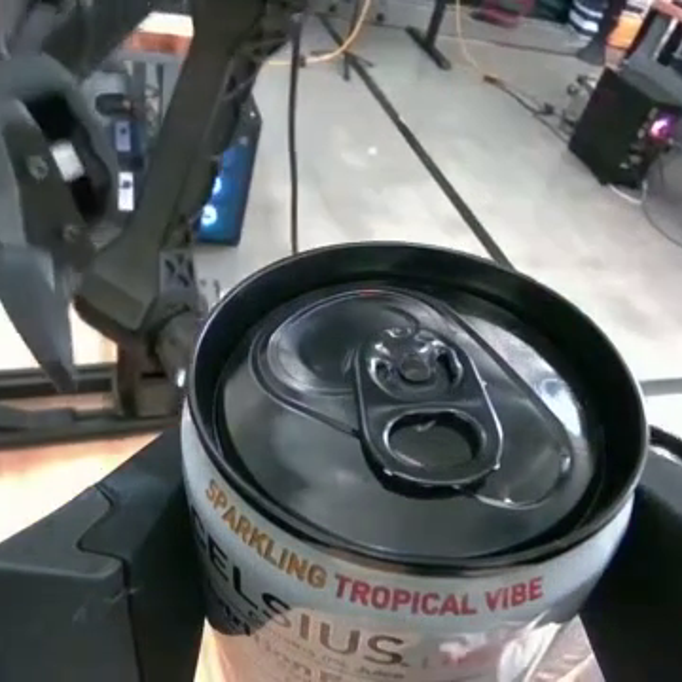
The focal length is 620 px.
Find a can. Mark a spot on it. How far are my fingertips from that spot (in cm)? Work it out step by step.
Where the fingertips would meet: at (400, 439), depth ≈ 10.9 cm
Can: at (413, 427), depth ≈ 7.0 cm
Forward = object depth - fingertip depth = 7.0 - 10.9 = -3.9 cm
Right of the fingertips ≈ -0.2 cm
Down from the fingertips ≈ -0.8 cm
Total distance = √(forward² + right² + down²) = √((-3.9)² + (-0.2)² + (-0.8)²) = 4.0 cm
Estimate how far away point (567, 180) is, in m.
3.077
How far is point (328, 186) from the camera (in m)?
2.529
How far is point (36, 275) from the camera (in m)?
0.150
